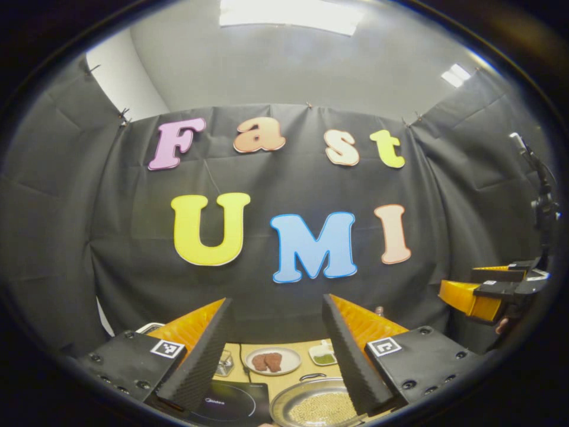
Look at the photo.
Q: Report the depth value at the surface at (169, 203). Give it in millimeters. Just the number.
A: 782
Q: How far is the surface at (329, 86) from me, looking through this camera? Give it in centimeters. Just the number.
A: 215.5
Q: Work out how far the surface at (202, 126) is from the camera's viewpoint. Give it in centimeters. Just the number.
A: 96.6
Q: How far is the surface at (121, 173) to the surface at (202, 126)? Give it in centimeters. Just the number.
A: 59.5
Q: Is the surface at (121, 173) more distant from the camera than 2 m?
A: no
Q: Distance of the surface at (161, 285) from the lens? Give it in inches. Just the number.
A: 26.5
